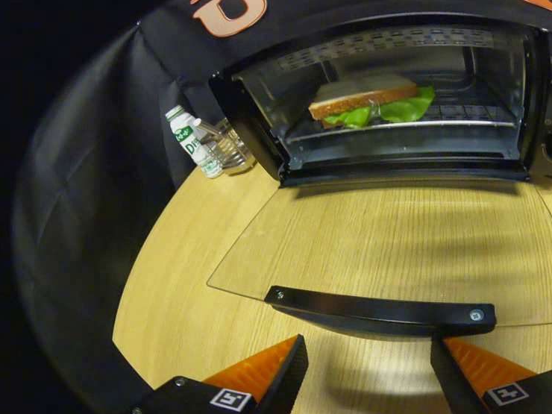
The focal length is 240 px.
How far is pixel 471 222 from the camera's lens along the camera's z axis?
15.7 centimetres

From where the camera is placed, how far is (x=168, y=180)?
94.5 centimetres

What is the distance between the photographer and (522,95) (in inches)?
3.99

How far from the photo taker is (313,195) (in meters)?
0.277

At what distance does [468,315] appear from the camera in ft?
0.244

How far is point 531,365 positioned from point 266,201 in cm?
33.6

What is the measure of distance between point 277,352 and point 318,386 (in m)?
0.076

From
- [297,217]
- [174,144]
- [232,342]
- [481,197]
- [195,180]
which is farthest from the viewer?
[174,144]

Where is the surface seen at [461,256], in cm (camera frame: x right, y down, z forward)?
(14.0, 4.1, 14.4)

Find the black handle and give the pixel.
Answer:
(383, 309)

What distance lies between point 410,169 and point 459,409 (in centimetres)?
22.7

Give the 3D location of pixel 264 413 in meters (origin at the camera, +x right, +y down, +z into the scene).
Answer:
(-0.015, 0.086, 0.061)

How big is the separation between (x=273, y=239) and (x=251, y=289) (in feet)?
0.214

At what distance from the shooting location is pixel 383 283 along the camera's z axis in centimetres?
16.6

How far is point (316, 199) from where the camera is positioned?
0.886 ft

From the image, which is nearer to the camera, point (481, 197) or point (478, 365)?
point (478, 365)

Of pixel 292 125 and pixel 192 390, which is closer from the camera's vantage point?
pixel 192 390

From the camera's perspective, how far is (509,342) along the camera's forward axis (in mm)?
79

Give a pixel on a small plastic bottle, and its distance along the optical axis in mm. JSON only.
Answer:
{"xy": [194, 140], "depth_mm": 396}
